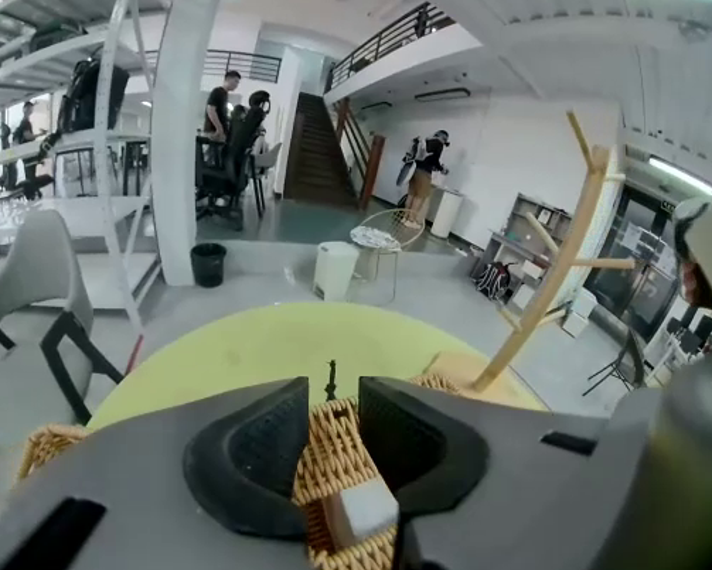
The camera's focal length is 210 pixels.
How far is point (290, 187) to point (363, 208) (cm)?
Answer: 125.3 cm
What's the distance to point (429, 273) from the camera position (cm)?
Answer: 251.2 cm
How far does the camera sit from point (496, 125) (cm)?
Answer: 246.9 cm
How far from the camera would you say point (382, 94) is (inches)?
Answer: 143.4 in
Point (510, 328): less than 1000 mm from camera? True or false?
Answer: false
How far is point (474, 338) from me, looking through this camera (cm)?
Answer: 171.6 cm
